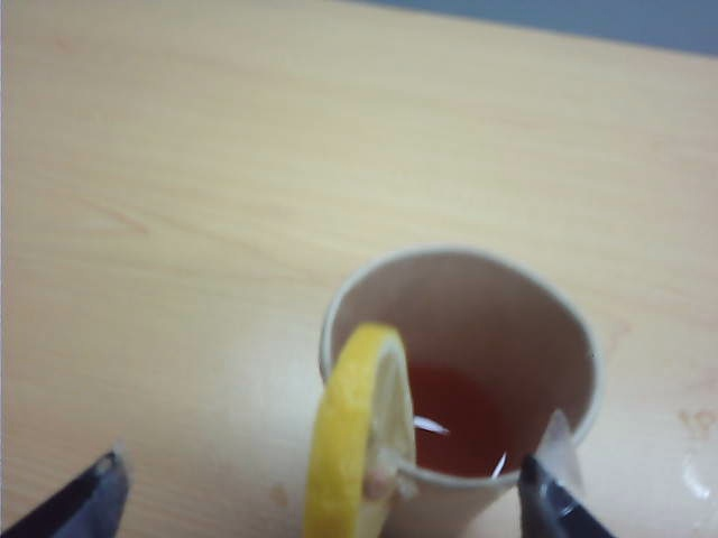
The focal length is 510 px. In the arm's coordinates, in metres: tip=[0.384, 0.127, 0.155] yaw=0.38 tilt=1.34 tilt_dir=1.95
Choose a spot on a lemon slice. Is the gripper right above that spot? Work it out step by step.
Lemon slice: at (356, 430)
Going straight down, the gripper lands at: (318, 474)
Gap right in the image ≈ 0.007 m
Gap up in the image ≈ 0.004 m
Image right, in the arm's axes = (cos(yaw), sin(yaw)) = (cos(0.38), sin(0.38)) = (0.929, 0.371)
Image up, in the arm's axes = (-sin(yaw), cos(yaw)) = (-0.371, 0.929)
Move = gap right × image right + gap up × image up = 0.007 × (0.929, 0.371) + 0.004 × (-0.371, 0.929) = (0.005, 0.006) m
Goal = tip + move = (0.384, 0.127) + (0.005, 0.006) = (0.389, 0.133) m
Distance to move = √(0.005² + 0.006²) = 0.008 m
Lined up (within 0.02 m)? 0.008 < 0.02, so yes
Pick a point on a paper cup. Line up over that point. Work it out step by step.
Paper cup: at (461, 367)
Going straight down, the gripper lands at: (318, 474)
Gap right in the image ≈ 0.044 m
Gap up in the image ≈ 0.073 m
Image right, in the arm's axes = (cos(yaw), sin(yaw)) = (cos(0.38), sin(0.38)) = (0.929, 0.371)
Image up, in the arm's axes = (-sin(yaw), cos(yaw)) = (-0.371, 0.929)
Move = gap right × image right + gap up × image up = 0.044 × (0.929, 0.371) + 0.073 × (-0.371, 0.929) = (0.014, 0.084) m
Goal = tip + move = (0.384, 0.127) + (0.014, 0.084) = (0.398, 0.211) m
Distance to move = √(0.014² + 0.084²) = 0.085 m
Already lined up (within 0.02 m)? 0.085 ≥ 0.02, so no
